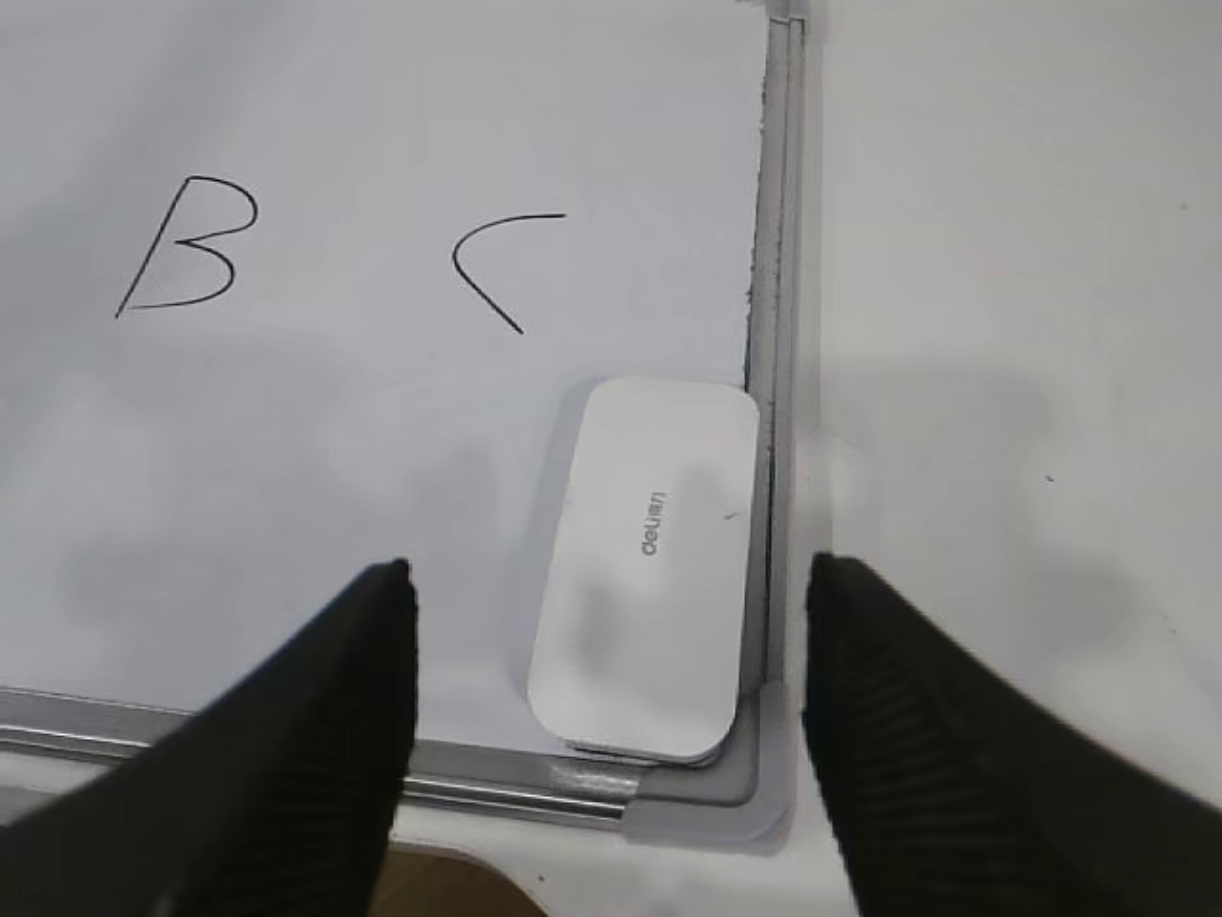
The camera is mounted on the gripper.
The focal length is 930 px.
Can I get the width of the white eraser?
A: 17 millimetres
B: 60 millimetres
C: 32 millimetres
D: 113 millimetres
B
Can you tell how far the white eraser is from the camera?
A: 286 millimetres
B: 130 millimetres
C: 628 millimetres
A
